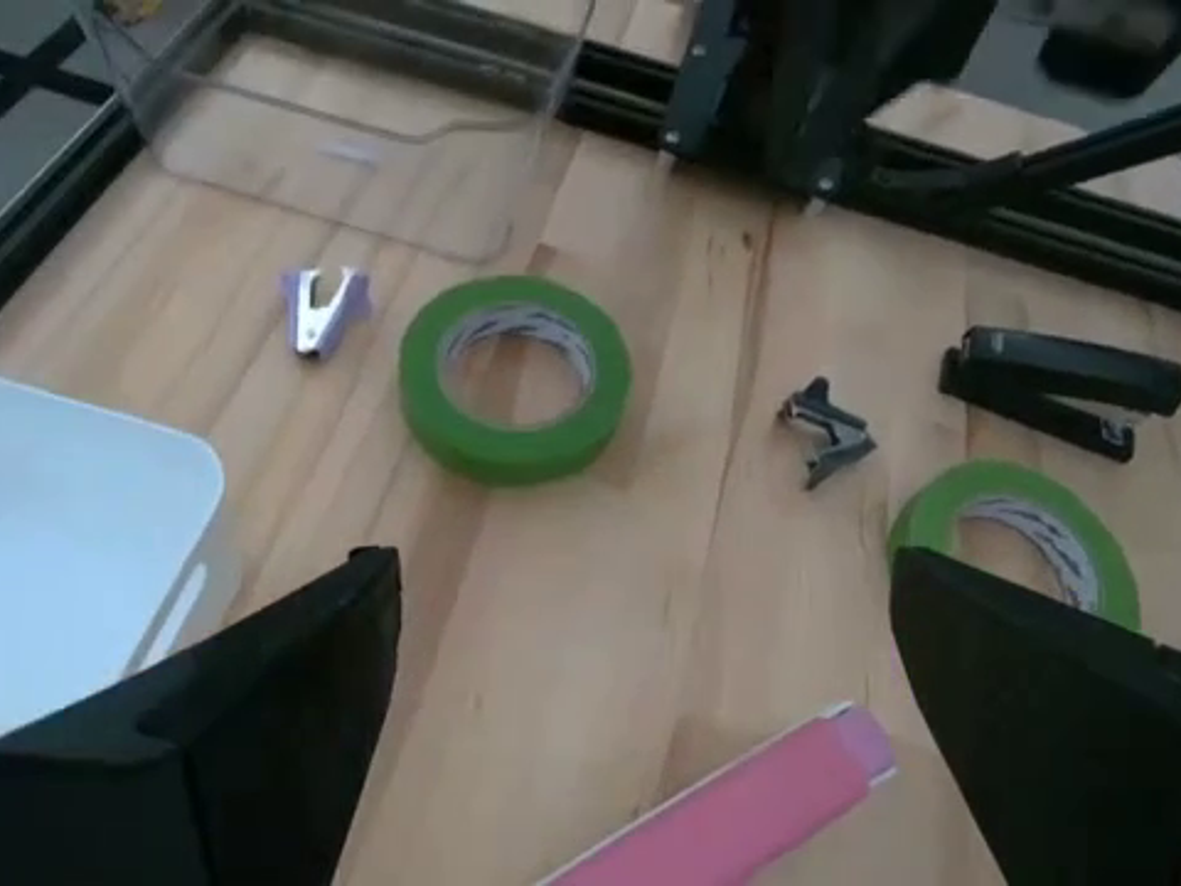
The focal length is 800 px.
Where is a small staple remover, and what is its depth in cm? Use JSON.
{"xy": [808, 407], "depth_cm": 43.5}
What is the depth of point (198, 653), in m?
0.074
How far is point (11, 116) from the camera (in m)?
1.623
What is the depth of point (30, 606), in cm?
33.6
